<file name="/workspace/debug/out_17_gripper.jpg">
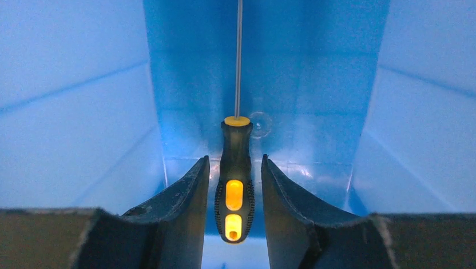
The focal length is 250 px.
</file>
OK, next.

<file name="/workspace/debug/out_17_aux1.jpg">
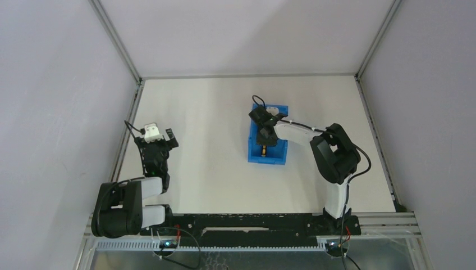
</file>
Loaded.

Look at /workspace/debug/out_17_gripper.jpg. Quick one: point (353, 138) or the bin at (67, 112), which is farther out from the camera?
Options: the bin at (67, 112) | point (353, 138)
point (353, 138)
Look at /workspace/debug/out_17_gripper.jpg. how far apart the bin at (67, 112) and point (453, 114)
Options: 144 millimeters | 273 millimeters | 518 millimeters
144 millimeters
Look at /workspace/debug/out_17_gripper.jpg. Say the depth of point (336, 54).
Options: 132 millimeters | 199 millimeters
132 millimeters
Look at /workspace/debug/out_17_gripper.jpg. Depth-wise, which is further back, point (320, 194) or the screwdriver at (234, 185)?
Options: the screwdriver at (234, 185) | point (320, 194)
point (320, 194)
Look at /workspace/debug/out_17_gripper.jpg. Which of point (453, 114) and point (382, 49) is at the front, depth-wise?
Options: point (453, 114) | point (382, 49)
point (453, 114)
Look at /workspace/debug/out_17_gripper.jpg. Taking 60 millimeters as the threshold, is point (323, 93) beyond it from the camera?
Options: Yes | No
Yes
